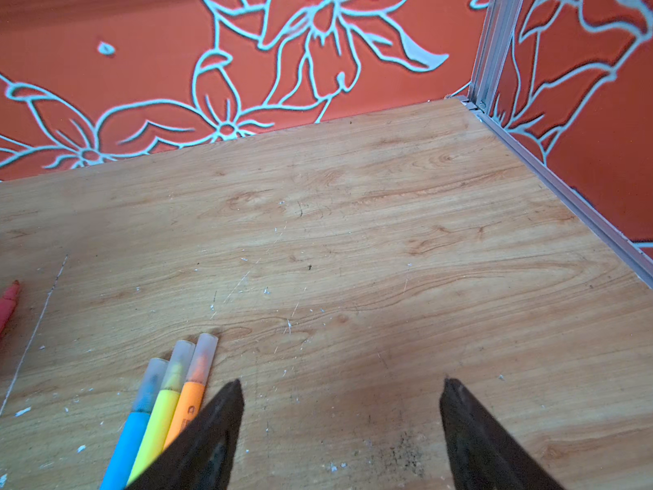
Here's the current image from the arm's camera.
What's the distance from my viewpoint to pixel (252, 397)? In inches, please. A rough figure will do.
8 in
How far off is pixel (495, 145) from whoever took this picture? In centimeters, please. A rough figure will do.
36 cm
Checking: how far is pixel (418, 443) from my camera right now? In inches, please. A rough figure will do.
7 in
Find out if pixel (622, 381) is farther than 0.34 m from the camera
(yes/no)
no
